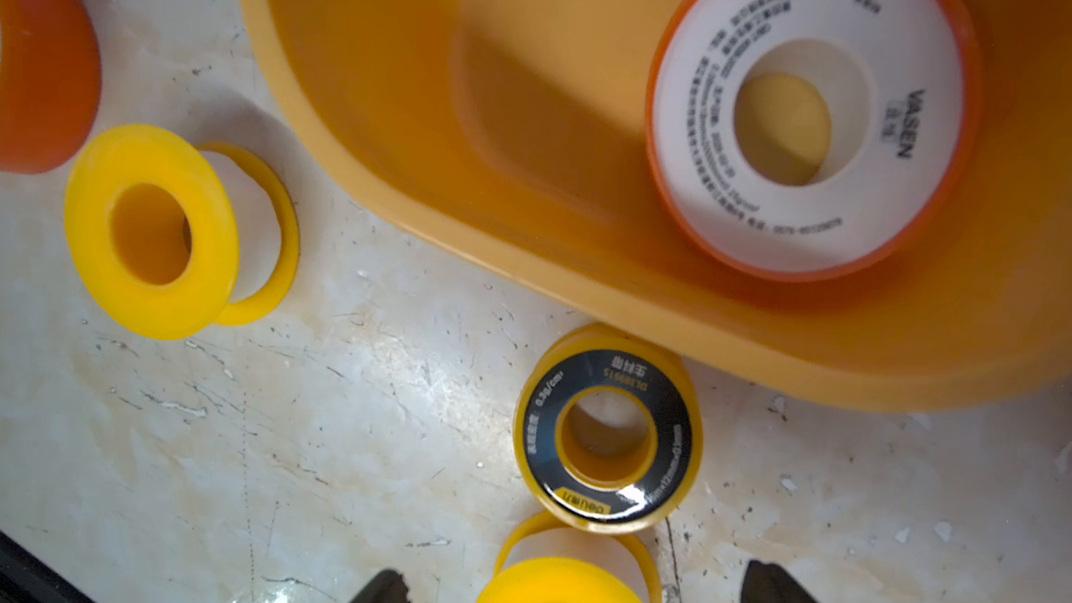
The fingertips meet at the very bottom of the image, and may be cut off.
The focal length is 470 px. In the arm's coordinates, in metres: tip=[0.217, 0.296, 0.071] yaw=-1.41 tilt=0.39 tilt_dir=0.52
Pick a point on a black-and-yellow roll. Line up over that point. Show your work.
Black-and-yellow roll: pixel (605, 491)
Spot straight below the gripper: (602, 498)
Error right in the image ~ 0.000 m
Error up in the image ~ 0.003 m
Image right, in the arm's axes = (cos(yaw), sin(yaw)) = (cos(-1.41), sin(-1.41)) = (0.160, -0.987)
Image up, in the arm's axes = (-sin(yaw), cos(yaw)) = (0.987, 0.160)
Move = error right * image right + error up * image up = 0.000 * (0.160, -0.987) + 0.003 * (0.987, 0.160) = (0.003, 0.000) m
Target = tip + move = (0.217, 0.296) + (0.003, 0.000) = (0.220, 0.296) m
Distance to move = sqrt(0.003**2 + 0.000**2) = 0.003 m
Lined up before moving (within 0.02 m)? 0.003 < 0.02, so yes
